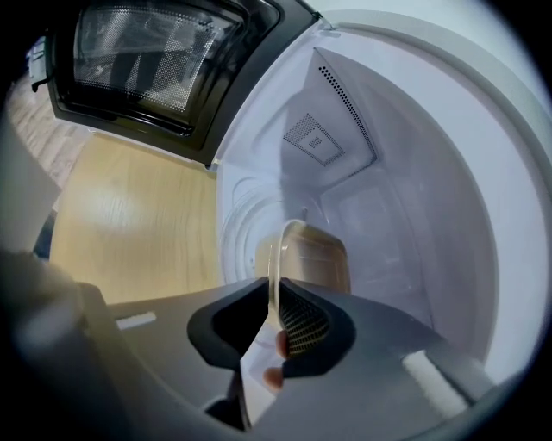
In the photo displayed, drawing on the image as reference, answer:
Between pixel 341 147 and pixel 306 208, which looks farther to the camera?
pixel 306 208

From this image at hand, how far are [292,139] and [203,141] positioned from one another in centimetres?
13.6

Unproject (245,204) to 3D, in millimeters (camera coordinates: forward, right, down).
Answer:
(188, -45, -20)

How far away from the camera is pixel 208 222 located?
0.183 metres

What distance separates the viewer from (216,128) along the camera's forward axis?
13.8 cm

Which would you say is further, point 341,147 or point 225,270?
point 341,147

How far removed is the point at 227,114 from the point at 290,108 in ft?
0.243

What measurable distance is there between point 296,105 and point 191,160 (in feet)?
0.568

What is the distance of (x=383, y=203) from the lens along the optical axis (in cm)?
24.6

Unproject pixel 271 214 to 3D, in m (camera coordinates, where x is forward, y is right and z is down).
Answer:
(0.215, -0.008, -0.007)

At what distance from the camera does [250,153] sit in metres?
0.181

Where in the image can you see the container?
[316,257]

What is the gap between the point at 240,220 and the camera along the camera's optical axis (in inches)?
6.87

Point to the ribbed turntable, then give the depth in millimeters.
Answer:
(237, 224), 170 millimeters

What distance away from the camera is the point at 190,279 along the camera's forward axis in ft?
0.468

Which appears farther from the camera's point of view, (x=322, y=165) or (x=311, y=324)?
(x=322, y=165)

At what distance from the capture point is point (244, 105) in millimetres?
115

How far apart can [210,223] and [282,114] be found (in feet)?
0.587

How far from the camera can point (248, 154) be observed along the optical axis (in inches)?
7.10
